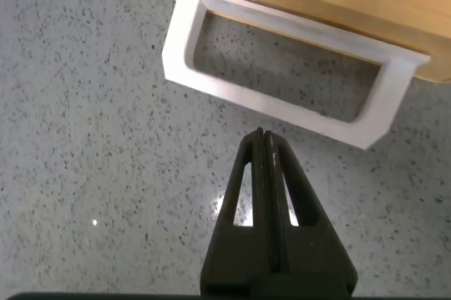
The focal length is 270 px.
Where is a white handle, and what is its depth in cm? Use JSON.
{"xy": [359, 132], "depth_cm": 15.8}
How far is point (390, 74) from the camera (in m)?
0.15
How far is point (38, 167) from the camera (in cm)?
25.4
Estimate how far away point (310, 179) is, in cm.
20.8
